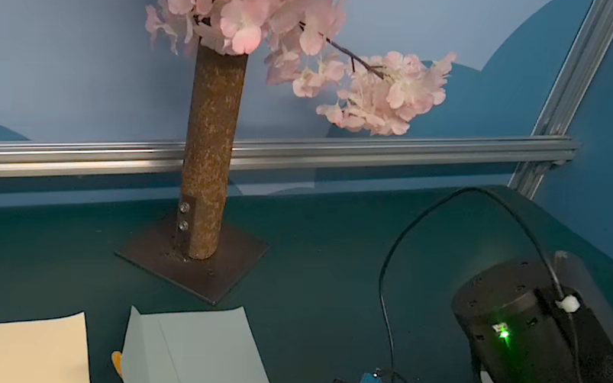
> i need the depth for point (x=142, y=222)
around 61 cm
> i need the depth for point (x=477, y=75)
around 82 cm
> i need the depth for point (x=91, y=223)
around 58 cm
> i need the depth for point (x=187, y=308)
around 50 cm
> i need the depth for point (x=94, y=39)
around 55 cm
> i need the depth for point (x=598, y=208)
around 87 cm
